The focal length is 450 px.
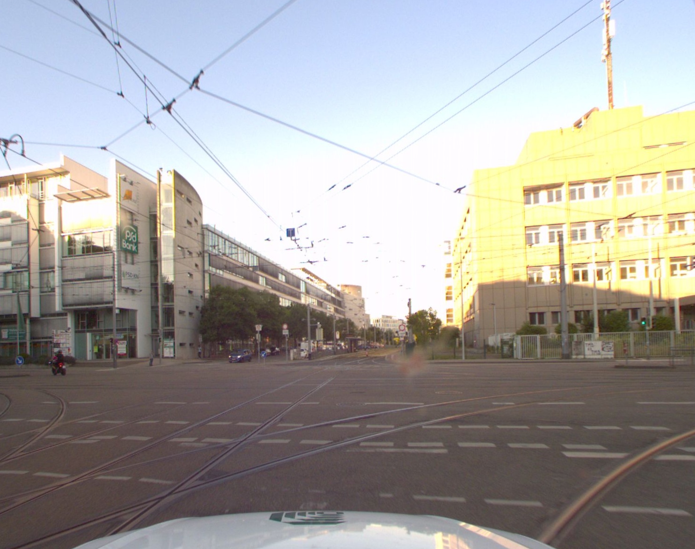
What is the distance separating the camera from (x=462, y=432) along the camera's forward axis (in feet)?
25.8

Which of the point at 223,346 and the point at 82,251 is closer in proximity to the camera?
the point at 82,251

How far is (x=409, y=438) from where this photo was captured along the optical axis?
24.5 feet

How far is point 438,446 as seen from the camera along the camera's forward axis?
672 cm

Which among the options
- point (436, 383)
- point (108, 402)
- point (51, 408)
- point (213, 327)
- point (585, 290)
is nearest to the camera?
point (51, 408)

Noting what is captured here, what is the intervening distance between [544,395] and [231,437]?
393 inches

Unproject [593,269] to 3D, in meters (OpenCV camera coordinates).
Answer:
(27.00, -0.20, 54.50)

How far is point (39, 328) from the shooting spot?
2258 inches

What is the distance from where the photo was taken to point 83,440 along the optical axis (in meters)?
7.46

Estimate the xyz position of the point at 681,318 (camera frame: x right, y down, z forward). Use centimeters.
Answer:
(3382, 485, 5034)

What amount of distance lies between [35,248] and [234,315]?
93.4 feet

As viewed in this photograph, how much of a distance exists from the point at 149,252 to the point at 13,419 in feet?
181

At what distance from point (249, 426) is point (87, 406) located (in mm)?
7004

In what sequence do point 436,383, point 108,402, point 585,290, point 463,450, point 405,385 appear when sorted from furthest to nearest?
point 585,290, point 436,383, point 405,385, point 108,402, point 463,450

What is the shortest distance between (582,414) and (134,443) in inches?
352

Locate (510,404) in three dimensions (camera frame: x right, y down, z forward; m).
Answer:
(4.03, 3.26, 11.59)

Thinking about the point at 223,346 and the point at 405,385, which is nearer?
the point at 405,385

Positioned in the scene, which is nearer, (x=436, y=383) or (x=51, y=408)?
(x=51, y=408)

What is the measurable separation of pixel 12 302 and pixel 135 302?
1727 cm

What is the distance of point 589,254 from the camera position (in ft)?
179

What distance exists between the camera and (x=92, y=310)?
2223 inches

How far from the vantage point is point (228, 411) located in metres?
10.8

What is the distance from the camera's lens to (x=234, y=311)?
197ft
